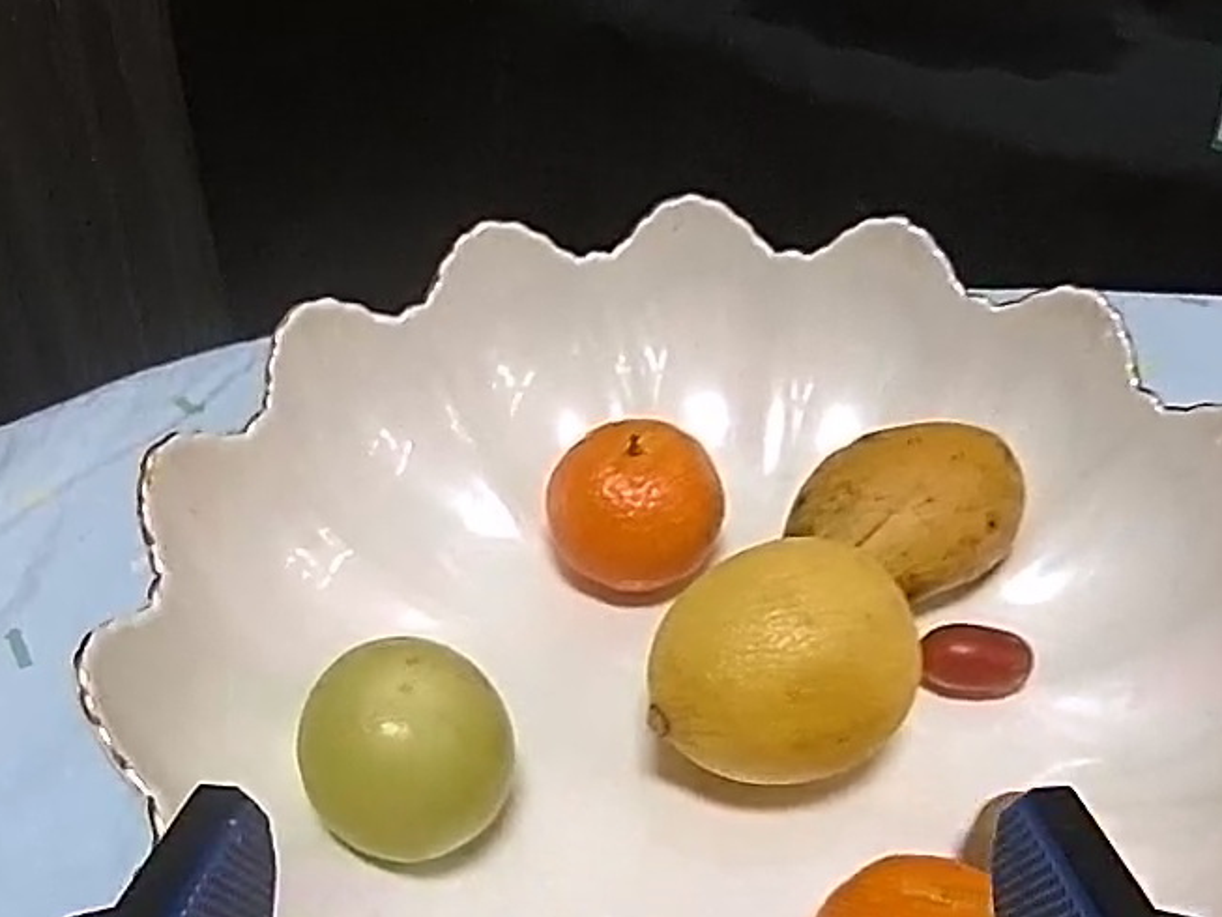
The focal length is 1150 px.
Operator: If tape were laid horizontally from the left edge of the picture, which would it reach using less tape, the green fruit seen at 401,743 or the lemon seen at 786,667?
a) the green fruit b) the lemon
Robot: a)
Operator: Which of the green fruit seen at 401,743 or the lemon does not have the other one to its right, from the camera's view?
a) the green fruit b) the lemon
Robot: b)
Operator: To back away from the scalloped bowl seen at 380,498, should the gripper move toward the left or right side of the image?
a) right b) left
Robot: a)
